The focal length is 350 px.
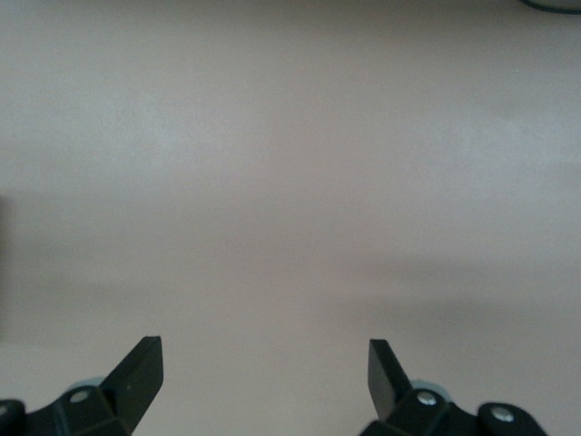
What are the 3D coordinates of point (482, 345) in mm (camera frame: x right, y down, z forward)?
(311, 207, 571)

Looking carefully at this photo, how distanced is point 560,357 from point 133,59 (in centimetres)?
83.2

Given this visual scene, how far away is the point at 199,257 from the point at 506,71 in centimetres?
55.6

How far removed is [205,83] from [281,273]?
0.319m

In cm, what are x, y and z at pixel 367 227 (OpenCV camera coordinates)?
(11.7, 1.3, 55.5)

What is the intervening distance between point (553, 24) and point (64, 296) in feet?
2.865

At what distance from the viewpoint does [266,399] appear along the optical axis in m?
0.582

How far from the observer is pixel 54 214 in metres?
0.558

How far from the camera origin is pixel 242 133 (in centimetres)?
54.4

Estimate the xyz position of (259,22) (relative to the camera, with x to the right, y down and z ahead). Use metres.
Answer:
(-0.051, -0.299, 0.529)

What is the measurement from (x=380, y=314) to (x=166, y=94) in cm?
48.5

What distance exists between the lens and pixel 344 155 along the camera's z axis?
21.47 inches

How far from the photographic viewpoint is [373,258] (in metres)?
0.560

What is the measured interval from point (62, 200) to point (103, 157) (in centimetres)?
9.7

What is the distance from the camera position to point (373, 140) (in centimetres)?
54.3

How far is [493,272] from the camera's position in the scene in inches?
22.07

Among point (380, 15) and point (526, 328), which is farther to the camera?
point (526, 328)

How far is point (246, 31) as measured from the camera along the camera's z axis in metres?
0.530

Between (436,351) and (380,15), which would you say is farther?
(436,351)

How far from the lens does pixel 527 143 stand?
0.541m

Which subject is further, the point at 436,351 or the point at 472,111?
the point at 436,351
